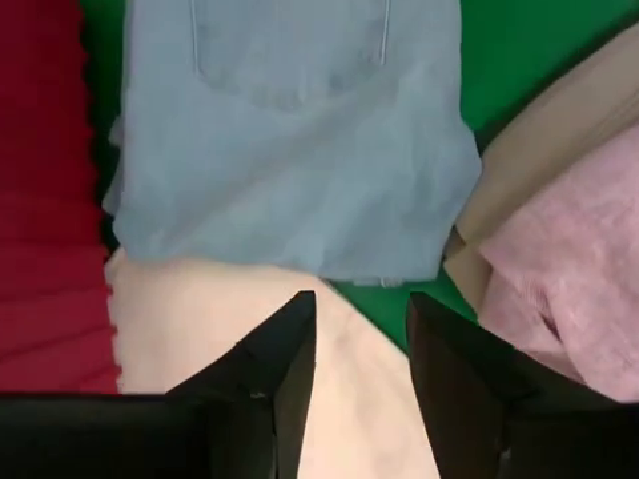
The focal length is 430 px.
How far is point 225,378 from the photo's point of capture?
0.064 meters

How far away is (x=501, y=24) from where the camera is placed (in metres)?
0.292

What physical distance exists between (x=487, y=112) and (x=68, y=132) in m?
0.294

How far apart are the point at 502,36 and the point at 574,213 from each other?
0.144 meters

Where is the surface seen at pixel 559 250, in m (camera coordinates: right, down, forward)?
(0.125, 0.006, 0.223)

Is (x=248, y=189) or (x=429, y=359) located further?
(x=248, y=189)

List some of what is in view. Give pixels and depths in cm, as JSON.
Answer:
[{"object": "white tote bag", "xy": [208, 331], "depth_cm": 34.0}]

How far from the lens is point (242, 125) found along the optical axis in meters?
0.294

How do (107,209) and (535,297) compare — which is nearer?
(535,297)

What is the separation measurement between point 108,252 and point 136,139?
0.112m

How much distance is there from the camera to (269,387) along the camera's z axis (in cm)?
6.2

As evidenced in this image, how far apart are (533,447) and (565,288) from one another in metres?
0.191

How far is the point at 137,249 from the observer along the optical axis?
0.997 feet

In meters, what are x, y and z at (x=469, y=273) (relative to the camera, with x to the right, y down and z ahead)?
(0.096, 0.022, 0.278)

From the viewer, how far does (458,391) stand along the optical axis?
7.8cm

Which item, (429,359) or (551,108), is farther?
(551,108)

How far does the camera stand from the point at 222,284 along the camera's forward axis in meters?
0.340

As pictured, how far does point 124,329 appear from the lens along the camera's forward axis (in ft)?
1.148
